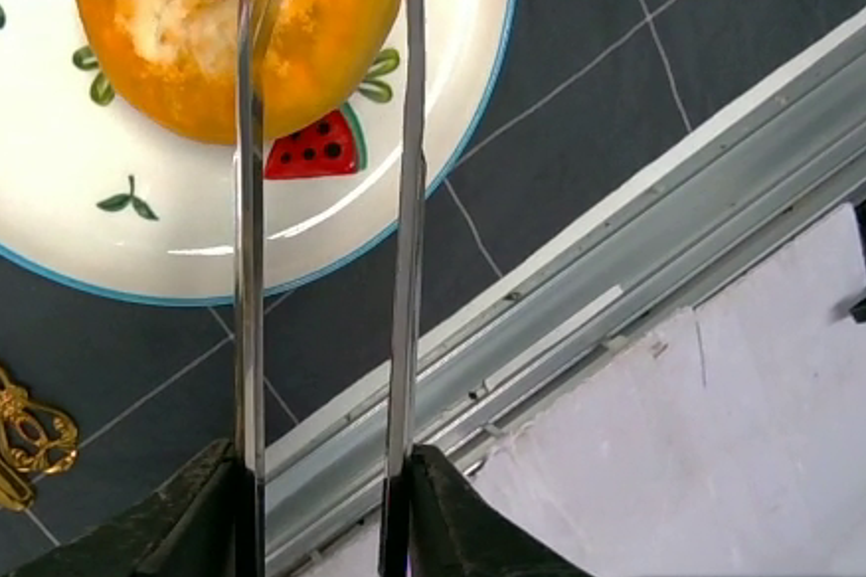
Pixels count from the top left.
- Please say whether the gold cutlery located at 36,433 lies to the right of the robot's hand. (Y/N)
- N
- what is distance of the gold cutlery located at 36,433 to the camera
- It's about 0.27 m away.
